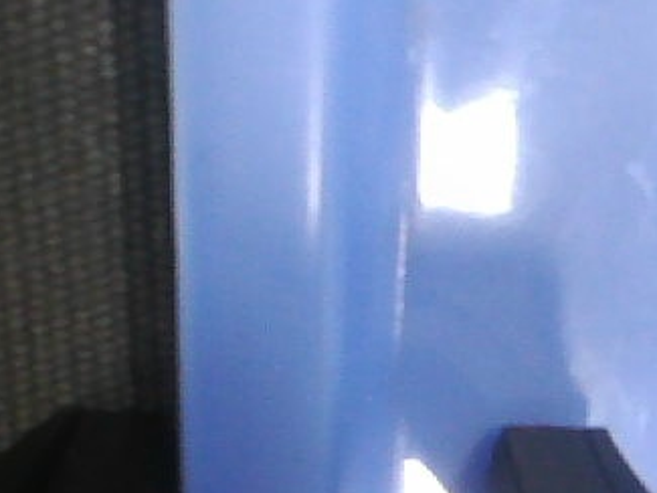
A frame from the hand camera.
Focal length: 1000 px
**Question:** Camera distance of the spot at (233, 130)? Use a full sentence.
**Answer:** The distance between the lens and the spot at (233, 130) is 8.5 cm.

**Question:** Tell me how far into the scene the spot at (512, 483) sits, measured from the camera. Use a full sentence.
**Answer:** The image puts the spot at (512, 483) at a depth of 10.4 cm.

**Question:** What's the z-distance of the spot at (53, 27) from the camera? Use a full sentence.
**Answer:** The estimated depth of the spot at (53, 27) from the camera is 11.3 cm.

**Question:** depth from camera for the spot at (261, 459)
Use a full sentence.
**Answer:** The spot at (261, 459) appears at a camera distance of 9.5 cm.

